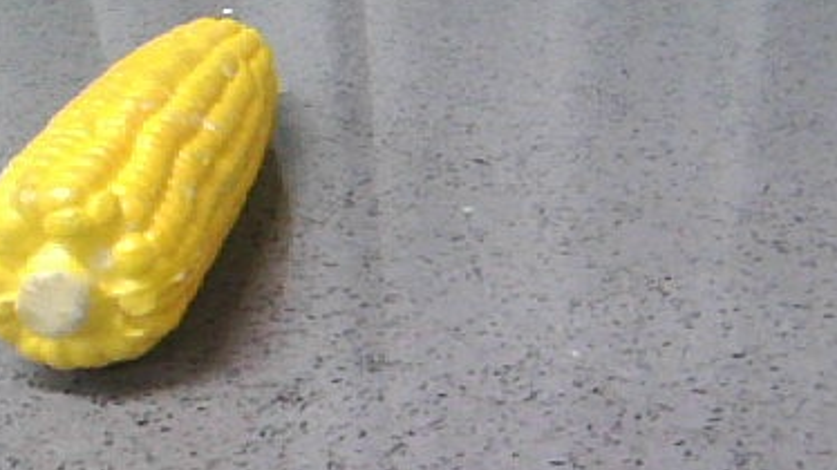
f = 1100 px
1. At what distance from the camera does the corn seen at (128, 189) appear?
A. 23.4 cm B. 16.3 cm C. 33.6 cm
A. 23.4 cm
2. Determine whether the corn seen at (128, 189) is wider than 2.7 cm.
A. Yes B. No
A. Yes
